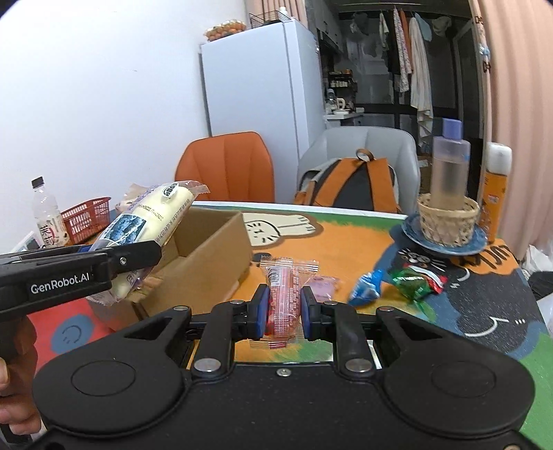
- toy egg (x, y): no toy egg in view
- nearer the camera, the green candy bag or the spot at pixel column 150, row 176: green candy bag
- orange spray can pixel: column 496, row 187
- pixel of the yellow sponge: yellow sponge not found
